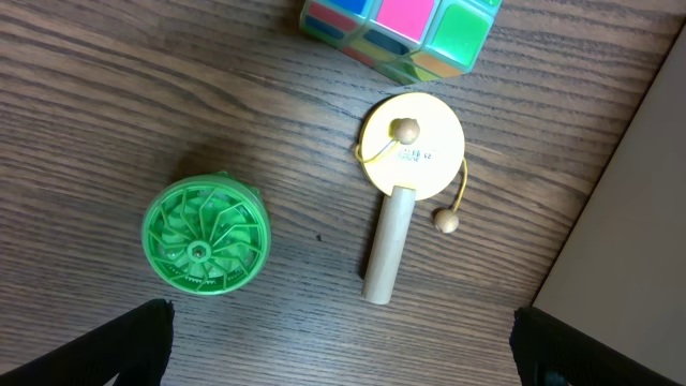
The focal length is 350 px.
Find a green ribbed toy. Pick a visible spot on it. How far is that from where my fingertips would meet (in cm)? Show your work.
Where the fingertips would meet: pixel (341, 317), depth ≈ 9.5 cm
Green ribbed toy: pixel (206, 235), depth ≈ 14.0 cm
Ahead = object depth - fingertip depth = 14.0 - 9.5 = 4.5 cm
Right of the fingertips ≈ -5.5 cm
Down from the fingertips ≈ -1.7 cm
Straight-line distance = √(ahead² + right² + down²) = √(4.5² + (-5.5)² + (-1.7)²) = 7.3 cm
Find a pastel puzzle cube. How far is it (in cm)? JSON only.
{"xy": [415, 38], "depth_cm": 10.4}
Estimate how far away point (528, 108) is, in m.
0.18
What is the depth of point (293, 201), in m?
0.17
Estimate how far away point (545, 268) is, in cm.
20.1
